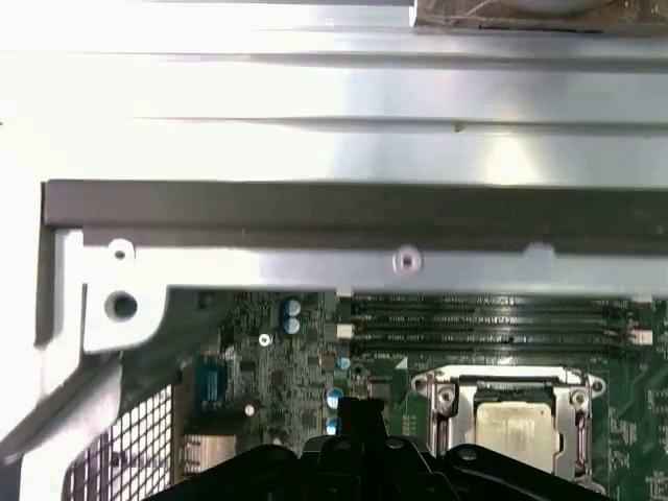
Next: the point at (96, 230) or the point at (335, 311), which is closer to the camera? Between the point at (96, 230) and the point at (335, 311), the lens is nearest to the point at (96, 230).
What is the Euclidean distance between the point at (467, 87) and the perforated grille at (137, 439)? Between the point at (467, 87) and the perforated grille at (137, 439), the distance is 249 mm.
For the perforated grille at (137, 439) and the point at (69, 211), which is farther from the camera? Ranking the perforated grille at (137, 439) and the point at (69, 211) by depth, the farther comes out as the perforated grille at (137, 439).
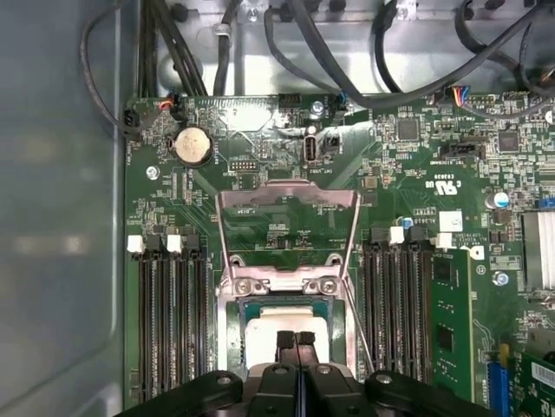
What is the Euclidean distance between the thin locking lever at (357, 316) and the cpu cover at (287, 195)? Between the thin locking lever at (357, 316) and the cpu cover at (287, 195), the distance is 77 mm.
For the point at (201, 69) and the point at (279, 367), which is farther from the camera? Ranking the point at (201, 69) and the point at (279, 367) by depth, the farther comes out as the point at (201, 69).
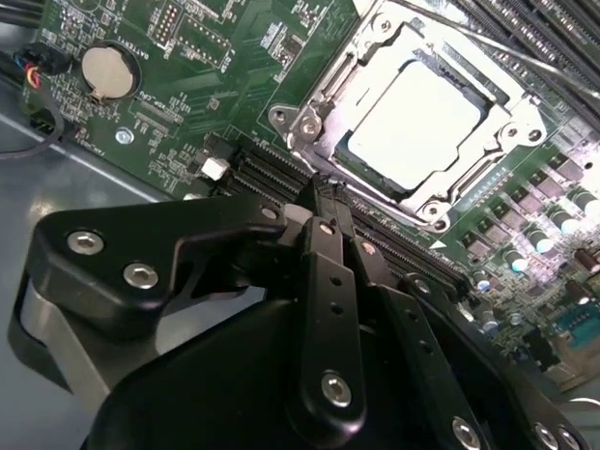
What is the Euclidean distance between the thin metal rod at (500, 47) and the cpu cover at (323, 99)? Between the thin metal rod at (500, 47) and the cpu cover at (323, 99), the distance is 69 mm.
